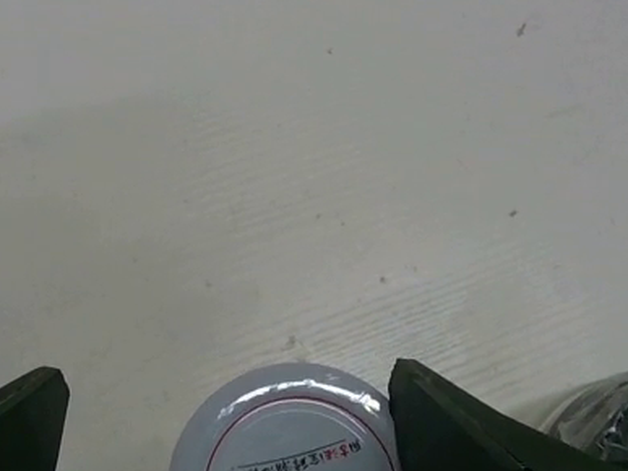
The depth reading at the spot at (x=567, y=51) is 30.2 cm.
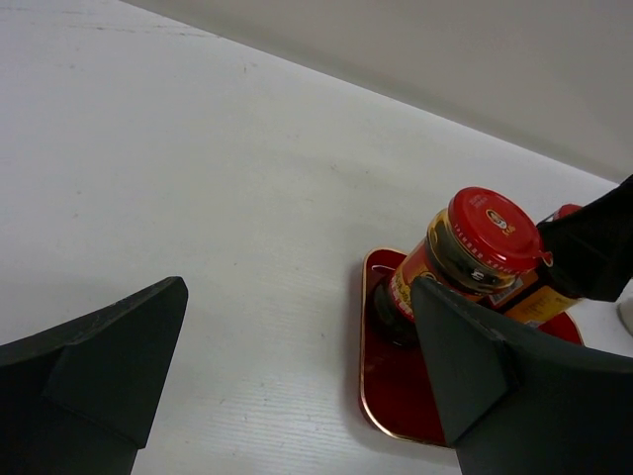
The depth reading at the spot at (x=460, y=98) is 62.3 cm.
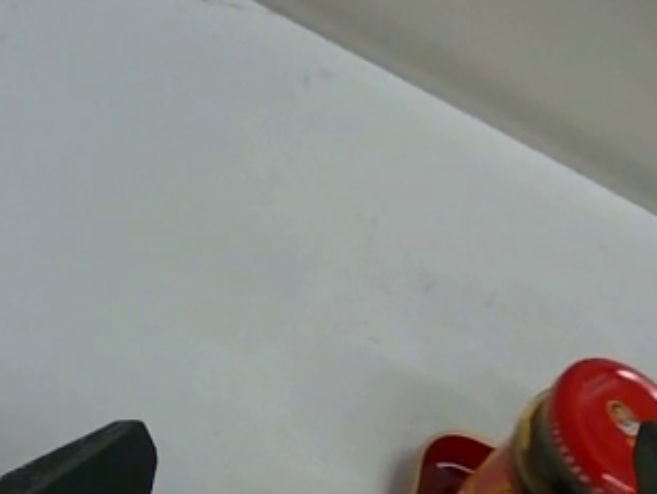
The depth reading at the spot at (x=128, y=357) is 41.0 cm.
